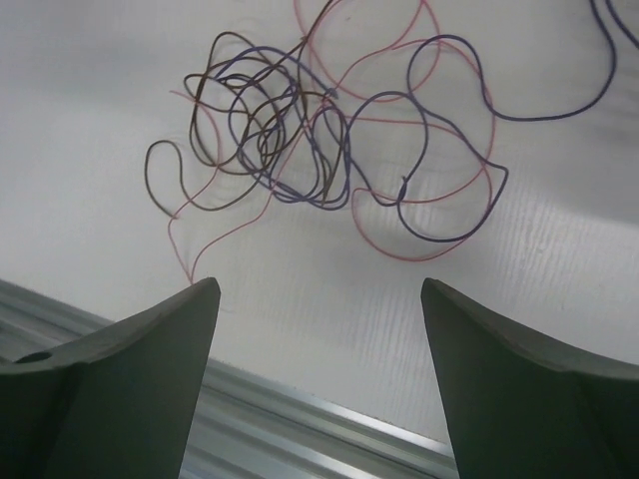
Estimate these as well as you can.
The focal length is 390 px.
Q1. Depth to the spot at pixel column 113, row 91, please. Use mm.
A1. 318mm

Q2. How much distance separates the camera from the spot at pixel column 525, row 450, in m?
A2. 0.074m

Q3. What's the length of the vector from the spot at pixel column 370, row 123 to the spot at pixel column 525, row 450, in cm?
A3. 21.4cm

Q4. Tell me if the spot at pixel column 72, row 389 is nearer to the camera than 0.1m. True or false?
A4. True

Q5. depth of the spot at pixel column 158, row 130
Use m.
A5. 0.306m

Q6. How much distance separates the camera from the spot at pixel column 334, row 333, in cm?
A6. 27.2cm

